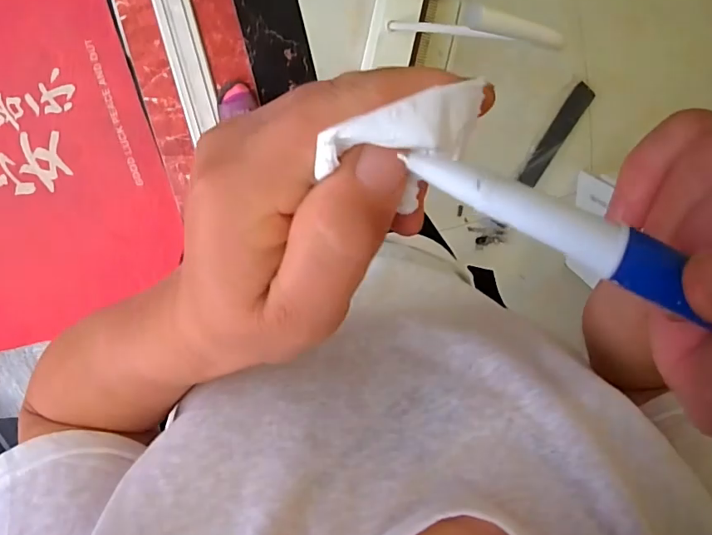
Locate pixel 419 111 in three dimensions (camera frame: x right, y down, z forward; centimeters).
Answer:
(1.5, -3.4, 10.8)

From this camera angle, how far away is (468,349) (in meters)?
0.27

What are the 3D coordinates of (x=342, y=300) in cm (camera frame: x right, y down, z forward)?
(-0.3, 0.8, 13.0)

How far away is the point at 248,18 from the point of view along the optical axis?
1.06 meters

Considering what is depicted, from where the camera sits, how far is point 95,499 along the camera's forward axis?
0.688ft

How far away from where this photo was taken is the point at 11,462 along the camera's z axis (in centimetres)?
22.4

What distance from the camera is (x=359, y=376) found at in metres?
0.26

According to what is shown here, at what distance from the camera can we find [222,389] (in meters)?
0.25

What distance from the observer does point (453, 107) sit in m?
0.11

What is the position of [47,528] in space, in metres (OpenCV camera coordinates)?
(-0.141, 0.134, 0.192)

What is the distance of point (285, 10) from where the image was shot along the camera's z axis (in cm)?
106.9

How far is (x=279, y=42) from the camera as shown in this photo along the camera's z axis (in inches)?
43.62
